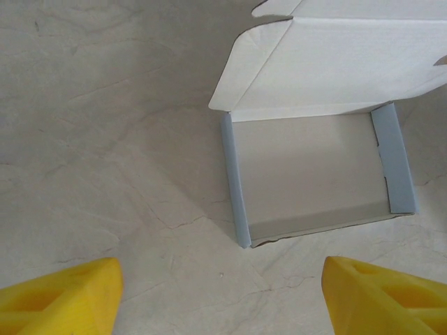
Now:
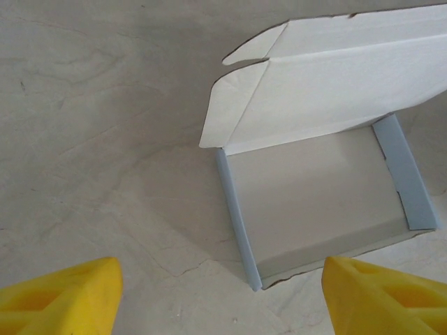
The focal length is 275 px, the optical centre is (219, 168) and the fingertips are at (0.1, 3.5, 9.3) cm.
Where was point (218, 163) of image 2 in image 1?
[222, 128]
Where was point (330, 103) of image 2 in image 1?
[339, 79]
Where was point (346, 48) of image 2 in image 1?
[366, 18]
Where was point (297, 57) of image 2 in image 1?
[319, 21]
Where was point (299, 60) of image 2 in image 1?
[320, 24]
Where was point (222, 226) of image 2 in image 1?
[219, 188]
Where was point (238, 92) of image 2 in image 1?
[258, 50]
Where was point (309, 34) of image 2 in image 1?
out of view
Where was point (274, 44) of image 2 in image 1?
[301, 2]
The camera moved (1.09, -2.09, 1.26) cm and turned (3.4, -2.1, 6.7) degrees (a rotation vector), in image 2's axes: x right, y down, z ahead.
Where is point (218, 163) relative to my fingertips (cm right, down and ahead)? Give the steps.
In image 1: (222, 128)
Lens distortion: small
With the camera's turn undone = (222, 128) rotated by (-3.4, 2.1, -6.7) degrees = (228, 144)
Parallax in y = 144 - 163 = -19 px
Pixels from centre = 144 - 168 = -24 px
Depth = (focal length * move down - pixels from centre * move ahead) / parallax = (275 * (-2.09) - (-24) * 1.26) / (-19) = (-574.75 - (-30.24)) / (-19) = -544.51 / (-19) = 28.7 cm
Right of the camera = (x - centre x) * depth / focal length = (218 - 219) * 28.7 / 275 = -0.1 cm
Down from the camera = (y - centre y) * depth / focal length = (163 - 168) * 28.7 / 275 = -0.5 cm
From the fingertips = (right, down, depth) - fingertips = (-0.1, -0.5, 28.7) - (0.1, 3.5, 9.3) = (-0.2, -4.0, 19.4) cm
Between the fingers? no
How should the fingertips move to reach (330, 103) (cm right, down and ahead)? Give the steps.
In image 1: (339, 79)
Lens distortion: small
With the camera's turn undone = (339, 79) rotated by (-3.4, 2.1, -6.7) degrees = (338, 82)
Parallax in y = 82 - 103 = -21 px
Pixels from centre = 82 - 168 = -86 px
Depth = (focal length * move down - pixels from centre * move ahead) / parallax = (275 * (-2.09) - (-86) * 1.26) / (-21) = (-574.75 - (-108.36)) / (-21) = -466.39 / (-21) = 22.2 cm
Right of the camera = (x - centre x) * depth / focal length = (330 - 219) * 22.2 / 275 = 9.0 cm
Down from the camera = (y - centre y) * depth / focal length = (103 - 168) * 22.2 / 275 = -5.2 cm
From the fingertips = (right, down, depth) - fingertips = (9.0, -5.2, 22.2) - (0.1, 3.5, 9.3) = (8.9, -8.7, 12.9) cm
Between the fingers? no
